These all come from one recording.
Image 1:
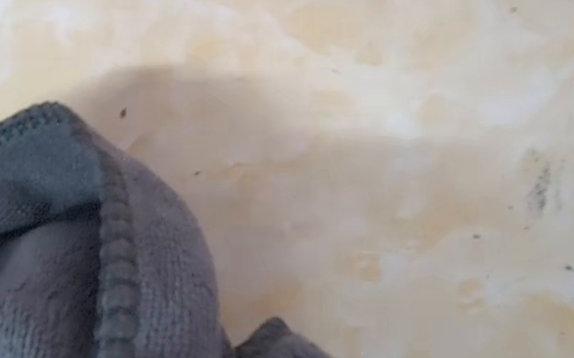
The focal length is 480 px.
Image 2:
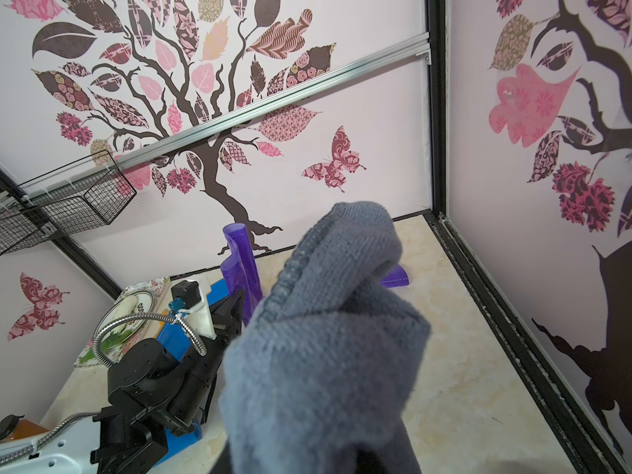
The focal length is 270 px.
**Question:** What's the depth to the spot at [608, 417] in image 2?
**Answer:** Looks like 42.1 cm.

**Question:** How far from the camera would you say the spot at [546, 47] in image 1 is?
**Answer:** Around 17.6 cm.

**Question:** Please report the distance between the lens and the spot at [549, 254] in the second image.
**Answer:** The depth is 44.1 cm.

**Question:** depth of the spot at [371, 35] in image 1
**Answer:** The spot at [371, 35] in image 1 sits about 17.4 cm away.

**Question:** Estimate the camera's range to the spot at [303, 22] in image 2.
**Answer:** 57.5 cm from the camera.

